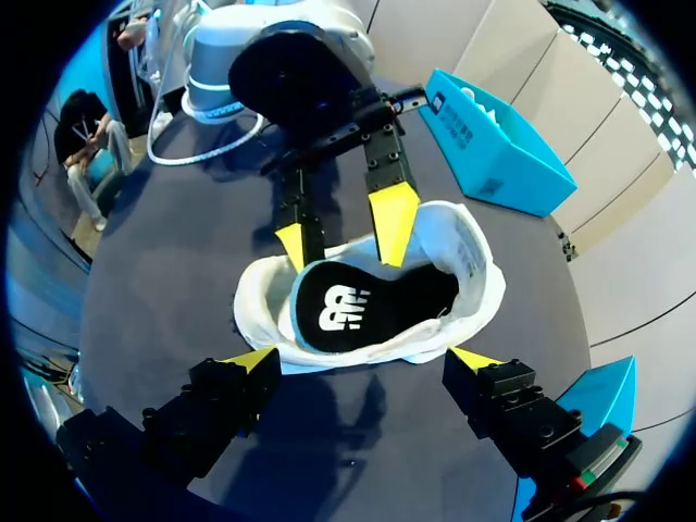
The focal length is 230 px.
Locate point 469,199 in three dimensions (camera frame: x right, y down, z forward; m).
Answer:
(0.196, -0.126, 0.381)

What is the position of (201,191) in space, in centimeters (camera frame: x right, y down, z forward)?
(-23.2, -10.9, 25.7)

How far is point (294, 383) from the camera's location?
7.70 inches

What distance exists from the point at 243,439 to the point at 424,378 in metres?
0.205

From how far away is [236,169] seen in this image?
28.7 centimetres

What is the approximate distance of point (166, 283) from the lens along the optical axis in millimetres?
196

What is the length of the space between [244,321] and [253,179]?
245 millimetres

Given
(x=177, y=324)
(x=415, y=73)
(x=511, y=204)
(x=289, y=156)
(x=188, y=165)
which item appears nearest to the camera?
(x=289, y=156)

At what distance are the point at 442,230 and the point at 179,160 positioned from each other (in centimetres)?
42.0

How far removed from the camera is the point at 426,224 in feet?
0.460

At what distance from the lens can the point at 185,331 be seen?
18.4 cm

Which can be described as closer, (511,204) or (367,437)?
(367,437)

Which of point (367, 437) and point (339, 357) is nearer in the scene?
point (339, 357)

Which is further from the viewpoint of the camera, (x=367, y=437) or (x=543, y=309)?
(x=543, y=309)

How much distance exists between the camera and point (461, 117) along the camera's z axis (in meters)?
0.355

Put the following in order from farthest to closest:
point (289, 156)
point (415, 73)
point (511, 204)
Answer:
point (415, 73) > point (511, 204) > point (289, 156)

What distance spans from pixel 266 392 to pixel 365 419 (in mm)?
155

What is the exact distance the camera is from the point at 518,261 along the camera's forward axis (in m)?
0.348

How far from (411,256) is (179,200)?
0.321 m

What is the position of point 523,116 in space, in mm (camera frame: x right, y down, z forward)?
(1503, -1415, 1400)

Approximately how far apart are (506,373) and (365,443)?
0.190 meters

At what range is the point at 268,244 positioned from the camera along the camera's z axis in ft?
0.820

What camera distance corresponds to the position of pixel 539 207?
410mm
